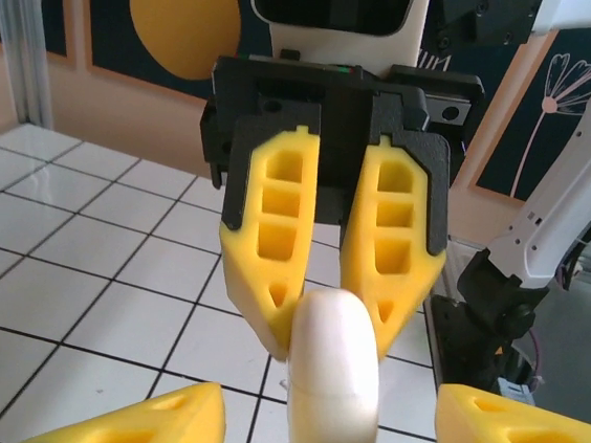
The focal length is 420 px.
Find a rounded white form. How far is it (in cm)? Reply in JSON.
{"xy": [333, 367], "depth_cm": 8.8}
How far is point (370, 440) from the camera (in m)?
0.089
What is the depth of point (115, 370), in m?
0.393
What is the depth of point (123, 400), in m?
0.372
